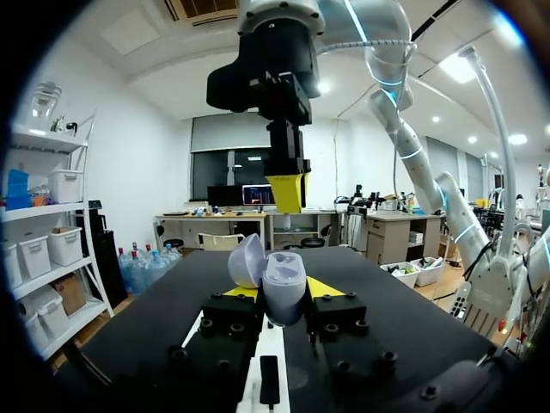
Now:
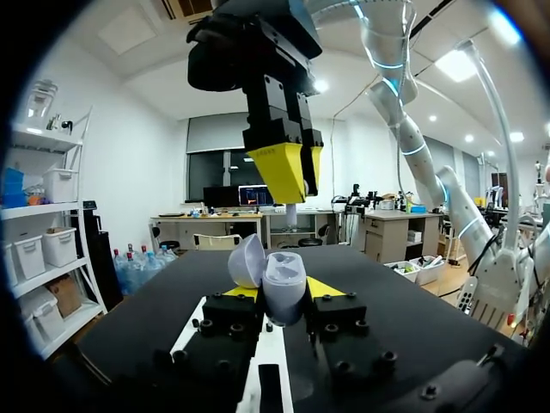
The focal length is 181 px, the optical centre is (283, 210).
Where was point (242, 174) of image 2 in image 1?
[246, 172]
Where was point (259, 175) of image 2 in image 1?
[262, 176]
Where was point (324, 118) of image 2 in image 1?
[328, 117]
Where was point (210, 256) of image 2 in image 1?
[215, 257]
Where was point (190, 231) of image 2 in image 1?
[194, 230]
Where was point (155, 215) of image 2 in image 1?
[159, 214]
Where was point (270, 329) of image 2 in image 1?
[270, 326]
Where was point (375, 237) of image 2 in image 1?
[376, 237]
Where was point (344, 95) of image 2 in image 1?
[347, 95]
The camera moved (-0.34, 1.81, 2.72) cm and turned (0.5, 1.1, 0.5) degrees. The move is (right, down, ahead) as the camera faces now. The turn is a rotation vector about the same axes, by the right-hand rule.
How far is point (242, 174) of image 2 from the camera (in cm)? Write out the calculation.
In image 1: (246, 172)
Lens distortion: small
With the camera's turn undone = (246, 172) rotated by (-0.5, -1.1, -0.5) degrees = (242, 174)
Shift in x = 242 - 242 = 0 px, too small to triangulate
Depth by eye ≈ 301.0 cm
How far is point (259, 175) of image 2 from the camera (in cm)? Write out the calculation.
In image 1: (262, 176)
Lens distortion: small
With the camera's turn undone = (262, 176) rotated by (-0.5, -1.1, -0.5) degrees = (258, 178)
Shift in y = 178 - 175 = 3 px, too small to triangulate
Depth by eye ≈ 302.2 cm
